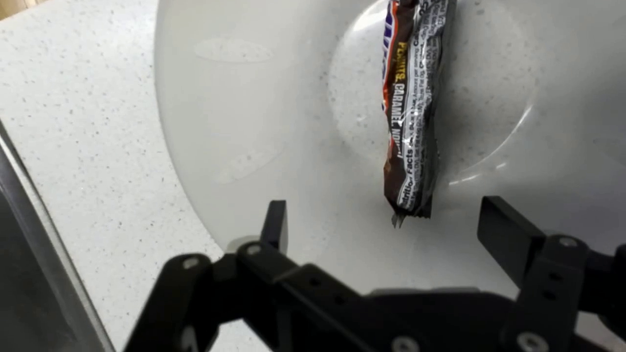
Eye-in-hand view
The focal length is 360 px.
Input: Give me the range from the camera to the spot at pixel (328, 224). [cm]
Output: About 19.9 centimeters.
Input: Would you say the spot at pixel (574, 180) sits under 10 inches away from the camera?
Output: yes
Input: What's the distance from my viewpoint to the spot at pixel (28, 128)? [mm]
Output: Looks like 288 millimeters.
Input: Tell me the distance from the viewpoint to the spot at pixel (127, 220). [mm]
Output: About 292 millimeters.
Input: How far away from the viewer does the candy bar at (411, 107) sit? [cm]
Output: Estimated at 17.2 centimeters.
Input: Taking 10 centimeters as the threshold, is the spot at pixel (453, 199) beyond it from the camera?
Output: yes
